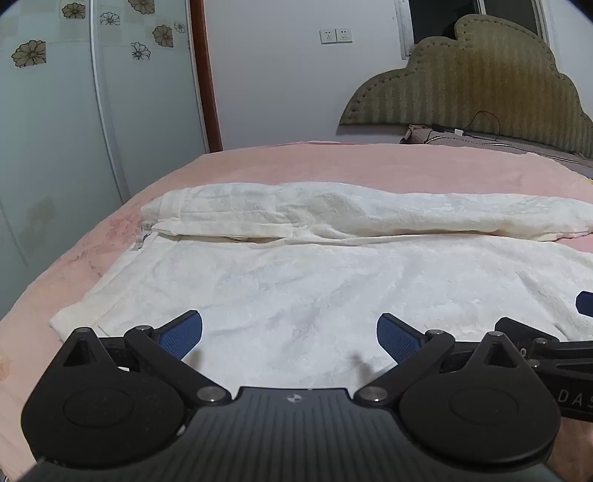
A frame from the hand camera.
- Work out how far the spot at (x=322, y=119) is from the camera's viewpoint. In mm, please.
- 1462mm
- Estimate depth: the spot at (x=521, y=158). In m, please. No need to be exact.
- 0.64m
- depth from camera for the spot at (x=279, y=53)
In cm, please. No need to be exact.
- 131cm
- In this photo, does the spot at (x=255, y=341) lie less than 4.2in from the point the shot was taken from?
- no
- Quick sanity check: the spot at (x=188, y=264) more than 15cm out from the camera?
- yes
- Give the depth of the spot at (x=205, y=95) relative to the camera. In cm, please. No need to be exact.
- 147cm
